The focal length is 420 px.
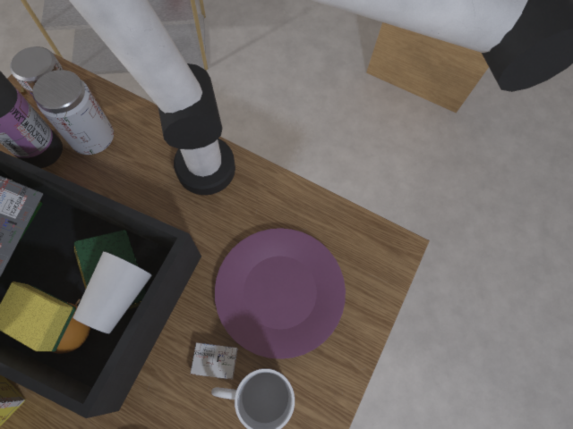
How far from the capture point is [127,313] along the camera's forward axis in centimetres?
66.6

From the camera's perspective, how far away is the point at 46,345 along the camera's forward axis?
54.5cm

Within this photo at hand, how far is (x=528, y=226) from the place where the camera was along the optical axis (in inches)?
60.96

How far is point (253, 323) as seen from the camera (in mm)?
665

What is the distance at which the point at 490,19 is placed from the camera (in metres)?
0.360

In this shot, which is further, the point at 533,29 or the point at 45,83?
the point at 45,83

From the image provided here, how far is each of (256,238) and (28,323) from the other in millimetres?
346

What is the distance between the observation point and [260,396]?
2.063 ft

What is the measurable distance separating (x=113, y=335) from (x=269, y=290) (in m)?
0.253

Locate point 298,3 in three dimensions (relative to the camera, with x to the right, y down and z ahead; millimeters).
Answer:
(55, -968, 1908)

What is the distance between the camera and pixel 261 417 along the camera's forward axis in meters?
0.618

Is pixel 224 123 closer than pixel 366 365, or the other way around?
pixel 366 365

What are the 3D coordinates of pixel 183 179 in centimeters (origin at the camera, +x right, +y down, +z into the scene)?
(-17.7, -6.1, 72.1)

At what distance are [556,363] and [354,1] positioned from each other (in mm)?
1481

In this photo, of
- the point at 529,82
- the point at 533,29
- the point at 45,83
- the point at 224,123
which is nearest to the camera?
the point at 533,29

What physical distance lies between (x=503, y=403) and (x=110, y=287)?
4.285 ft

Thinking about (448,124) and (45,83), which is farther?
(448,124)

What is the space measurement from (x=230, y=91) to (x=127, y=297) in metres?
1.314

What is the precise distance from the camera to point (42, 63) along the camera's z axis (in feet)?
2.315

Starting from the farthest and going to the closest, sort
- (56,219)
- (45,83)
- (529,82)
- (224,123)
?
(224,123), (56,219), (45,83), (529,82)

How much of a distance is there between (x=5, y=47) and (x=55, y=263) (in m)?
1.536

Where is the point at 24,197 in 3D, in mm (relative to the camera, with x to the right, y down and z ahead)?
(-357, -23, 568)

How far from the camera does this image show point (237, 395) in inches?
20.97
